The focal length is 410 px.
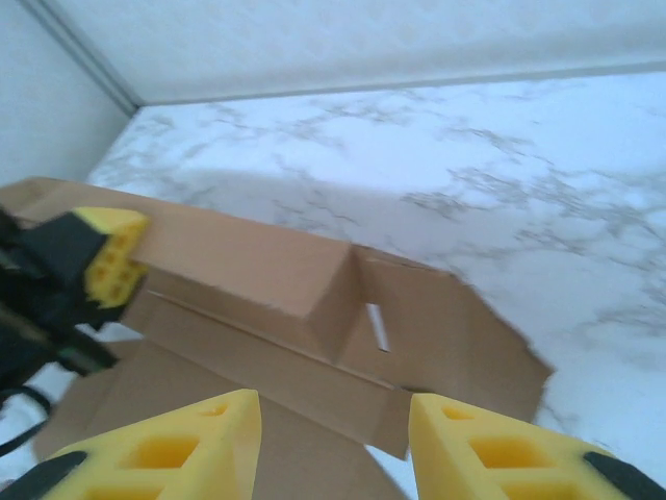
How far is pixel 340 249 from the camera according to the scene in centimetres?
21.0

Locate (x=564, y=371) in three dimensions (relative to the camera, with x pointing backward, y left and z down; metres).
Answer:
(-0.283, -0.162, 0.082)

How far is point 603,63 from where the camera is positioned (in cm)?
42.4

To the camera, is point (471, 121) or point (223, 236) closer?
point (223, 236)

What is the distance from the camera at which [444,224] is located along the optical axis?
1.251ft

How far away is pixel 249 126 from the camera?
1.919 ft

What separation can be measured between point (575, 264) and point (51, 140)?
2.573ft

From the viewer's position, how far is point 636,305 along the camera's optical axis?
28.8 centimetres

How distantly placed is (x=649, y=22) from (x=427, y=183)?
0.254 metres

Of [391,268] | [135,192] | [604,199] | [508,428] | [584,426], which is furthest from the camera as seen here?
[135,192]

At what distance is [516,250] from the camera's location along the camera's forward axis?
0.342 meters

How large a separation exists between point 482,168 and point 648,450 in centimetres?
25.8

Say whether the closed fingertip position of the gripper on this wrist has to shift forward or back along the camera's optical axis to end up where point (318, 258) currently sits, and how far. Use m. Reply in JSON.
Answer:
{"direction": "forward", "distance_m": 0.117}

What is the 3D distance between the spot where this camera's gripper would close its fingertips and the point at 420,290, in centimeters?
11.5

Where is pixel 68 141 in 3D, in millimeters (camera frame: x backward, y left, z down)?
(-707, 461, -196)

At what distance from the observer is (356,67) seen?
0.543 m

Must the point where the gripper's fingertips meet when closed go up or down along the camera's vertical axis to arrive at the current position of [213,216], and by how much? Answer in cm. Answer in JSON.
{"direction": "up", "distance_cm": 5.9}

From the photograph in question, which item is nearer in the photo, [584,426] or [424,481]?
[424,481]

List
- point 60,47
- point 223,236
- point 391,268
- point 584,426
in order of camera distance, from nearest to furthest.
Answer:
1. point 391,268
2. point 223,236
3. point 584,426
4. point 60,47

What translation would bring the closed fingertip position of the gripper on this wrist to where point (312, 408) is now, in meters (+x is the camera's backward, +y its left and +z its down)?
(-0.237, 0.017, 0.090)

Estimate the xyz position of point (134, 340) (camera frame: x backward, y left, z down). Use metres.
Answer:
(-0.441, 0.214, 0.094)

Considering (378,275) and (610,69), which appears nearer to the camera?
(378,275)

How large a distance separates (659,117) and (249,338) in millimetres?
420

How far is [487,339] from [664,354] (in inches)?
6.30

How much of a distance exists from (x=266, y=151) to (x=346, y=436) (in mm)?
369

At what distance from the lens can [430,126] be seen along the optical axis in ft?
1.491

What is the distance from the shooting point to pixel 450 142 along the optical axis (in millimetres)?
432
